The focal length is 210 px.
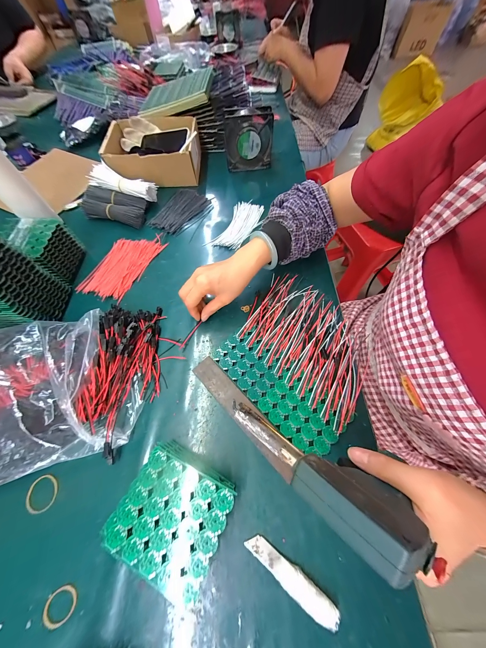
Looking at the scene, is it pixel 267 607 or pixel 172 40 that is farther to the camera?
pixel 172 40

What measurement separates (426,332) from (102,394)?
1.345 ft

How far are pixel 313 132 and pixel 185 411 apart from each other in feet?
3.881

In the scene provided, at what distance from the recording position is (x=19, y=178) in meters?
0.427

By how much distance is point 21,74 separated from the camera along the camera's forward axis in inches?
40.86

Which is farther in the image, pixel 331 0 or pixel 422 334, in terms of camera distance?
pixel 331 0

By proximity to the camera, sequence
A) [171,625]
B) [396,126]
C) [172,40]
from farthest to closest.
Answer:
[396,126], [172,40], [171,625]

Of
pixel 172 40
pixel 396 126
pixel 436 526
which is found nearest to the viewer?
pixel 436 526

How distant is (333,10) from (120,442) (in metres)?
1.304

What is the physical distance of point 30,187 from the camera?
1.465ft

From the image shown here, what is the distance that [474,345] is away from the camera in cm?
17.5

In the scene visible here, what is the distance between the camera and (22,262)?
0.339 metres

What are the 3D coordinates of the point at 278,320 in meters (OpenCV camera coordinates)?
(0.063, -0.006, 0.365)

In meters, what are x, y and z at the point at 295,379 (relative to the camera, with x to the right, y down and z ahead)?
(0.081, 0.085, 0.323)

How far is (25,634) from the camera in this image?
0.219 meters

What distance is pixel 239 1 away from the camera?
1.520 metres

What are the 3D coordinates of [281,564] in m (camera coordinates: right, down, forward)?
(0.043, 0.271, 0.236)

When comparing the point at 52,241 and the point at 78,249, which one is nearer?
the point at 52,241

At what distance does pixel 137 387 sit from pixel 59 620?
0.242 m

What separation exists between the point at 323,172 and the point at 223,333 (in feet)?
4.166

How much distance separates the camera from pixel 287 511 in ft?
0.838

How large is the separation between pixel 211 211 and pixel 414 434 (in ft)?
1.974

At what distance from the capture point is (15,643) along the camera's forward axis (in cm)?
21.7
